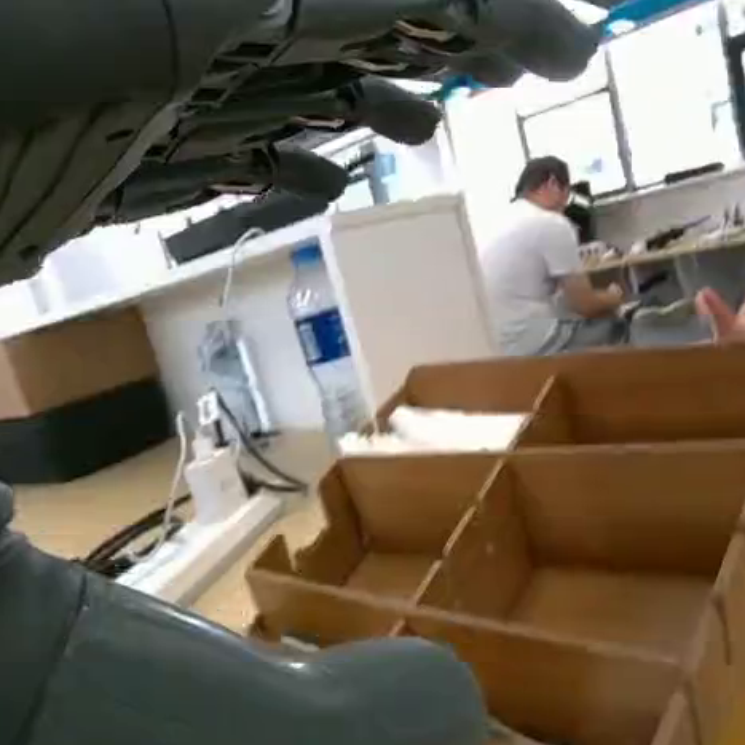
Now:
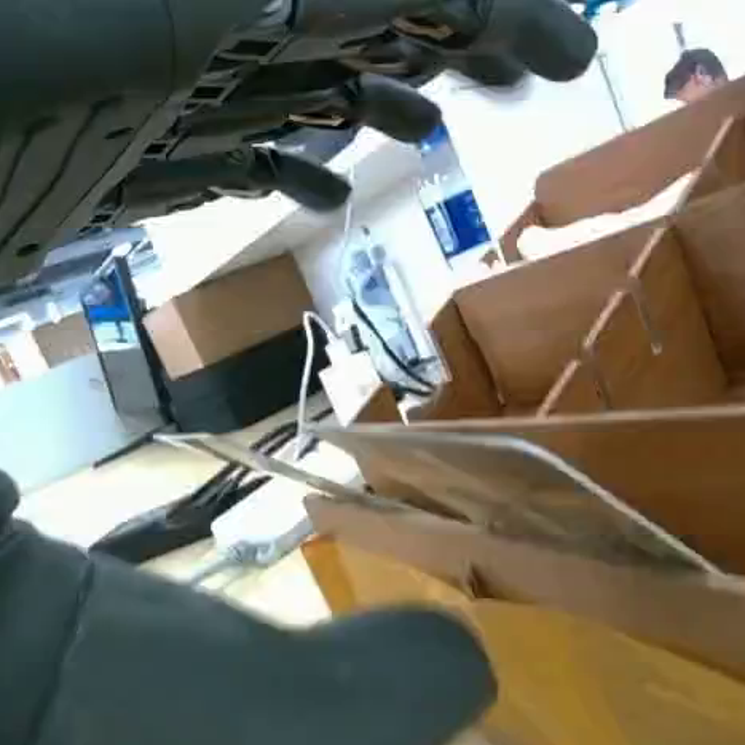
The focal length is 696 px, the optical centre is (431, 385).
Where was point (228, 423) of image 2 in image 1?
[49, 477]
